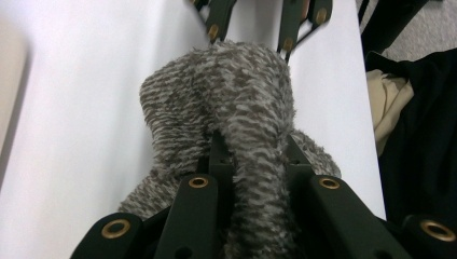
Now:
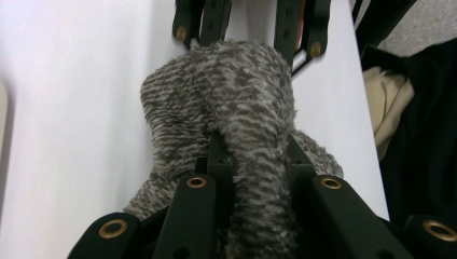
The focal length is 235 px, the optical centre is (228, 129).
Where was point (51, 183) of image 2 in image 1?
[55, 139]
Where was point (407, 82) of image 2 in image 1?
[408, 84]
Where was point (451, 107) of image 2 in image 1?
[449, 105]
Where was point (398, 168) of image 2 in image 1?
[395, 163]
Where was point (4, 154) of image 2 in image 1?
[14, 107]
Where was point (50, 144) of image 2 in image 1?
[58, 101]
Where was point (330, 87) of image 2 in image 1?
[332, 71]
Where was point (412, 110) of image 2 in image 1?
[411, 108]
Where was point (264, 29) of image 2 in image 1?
[272, 13]
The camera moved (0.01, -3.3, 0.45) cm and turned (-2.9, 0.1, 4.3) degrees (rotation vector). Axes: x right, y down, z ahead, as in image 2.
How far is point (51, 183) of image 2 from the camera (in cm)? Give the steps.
In image 1: (55, 139)
Lens distortion: small
Corrected for the turn = (55, 139) rotated by (2.9, -0.1, -4.3) degrees = (56, 140)
Shift in y = 140 - 183 = -43 px
Pixels from centre = 140 - 129 = 11 px
Depth = (focal length * move down - pixels from centre * move ahead) / shift = (235 * (-3.3) - 11 * 0.45) / (-43) = (-775.5 - 4.95) / (-43) = -780.45 / (-43) = 18.2 cm
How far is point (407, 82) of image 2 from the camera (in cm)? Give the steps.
In image 1: (408, 84)
Lens distortion: small
Corrected for the turn = (408, 84) rotated by (2.9, -0.1, -4.3) degrees = (405, 58)
Shift in y = 58 - 82 = -24 px
Pixels from centre = 58 - 129 = -71 px
Depth = (focal length * move down - pixels from centre * move ahead) / shift = (235 * (-3.3) - (-71) * 0.45) / (-24) = (-775.5 - (-31.95)) / (-24) = -743.55 / (-24) = 31.0 cm
